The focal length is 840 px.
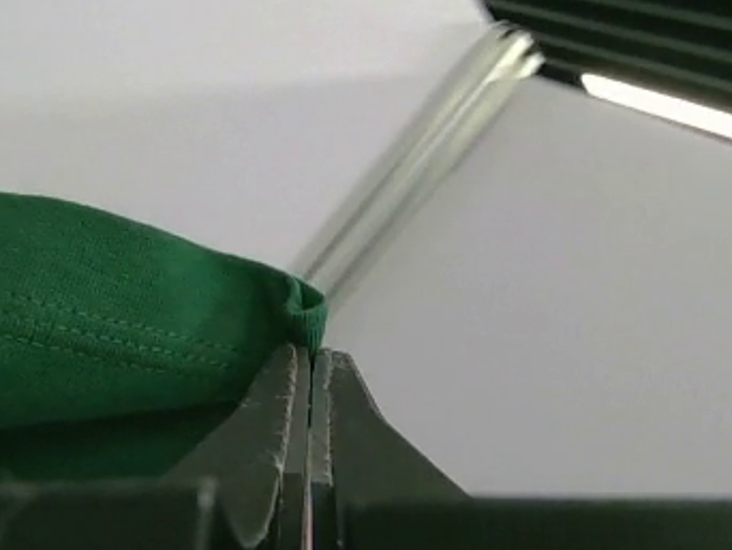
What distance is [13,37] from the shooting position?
0.427 metres

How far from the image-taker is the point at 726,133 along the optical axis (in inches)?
23.10

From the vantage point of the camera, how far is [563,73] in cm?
66.3

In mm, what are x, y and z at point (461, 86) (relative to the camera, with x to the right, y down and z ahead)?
(73, -145, 647)

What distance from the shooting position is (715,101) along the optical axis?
0.564 m

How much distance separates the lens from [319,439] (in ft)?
0.327

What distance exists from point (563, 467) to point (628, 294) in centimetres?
12.3

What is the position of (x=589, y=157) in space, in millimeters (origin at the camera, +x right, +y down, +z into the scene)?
(162, -86, 618)

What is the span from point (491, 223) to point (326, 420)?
20.71 inches

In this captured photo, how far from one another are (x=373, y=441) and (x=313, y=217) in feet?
1.696

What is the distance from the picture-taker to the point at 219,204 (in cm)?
55.1

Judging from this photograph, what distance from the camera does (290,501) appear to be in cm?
8.1

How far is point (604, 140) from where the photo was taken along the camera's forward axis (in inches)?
24.42

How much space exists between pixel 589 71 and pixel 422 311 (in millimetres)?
222

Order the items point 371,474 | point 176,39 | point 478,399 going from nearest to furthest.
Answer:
point 371,474
point 176,39
point 478,399

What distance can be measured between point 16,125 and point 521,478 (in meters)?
0.358

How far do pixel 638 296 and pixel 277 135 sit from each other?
0.851 feet

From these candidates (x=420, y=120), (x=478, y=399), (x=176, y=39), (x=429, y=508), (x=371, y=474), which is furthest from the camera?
(x=420, y=120)

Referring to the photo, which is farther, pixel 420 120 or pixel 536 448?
pixel 420 120

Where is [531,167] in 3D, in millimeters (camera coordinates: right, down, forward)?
(123, -80, 632)

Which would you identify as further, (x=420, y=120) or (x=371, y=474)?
(x=420, y=120)

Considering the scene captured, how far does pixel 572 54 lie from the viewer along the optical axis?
0.630 m
